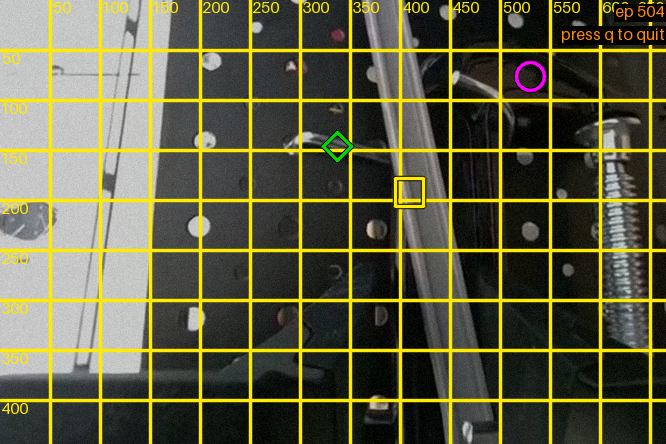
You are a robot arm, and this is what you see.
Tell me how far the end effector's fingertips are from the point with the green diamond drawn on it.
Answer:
Approximately 50 mm.
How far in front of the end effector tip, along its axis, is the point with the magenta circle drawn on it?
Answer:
Approximately 44 mm.
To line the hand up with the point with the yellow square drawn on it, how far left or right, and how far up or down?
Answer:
Left 6 mm and up 24 mm.
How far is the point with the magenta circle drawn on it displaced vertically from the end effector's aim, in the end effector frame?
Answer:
Up 49 mm.
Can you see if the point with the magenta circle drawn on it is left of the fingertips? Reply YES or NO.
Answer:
NO.
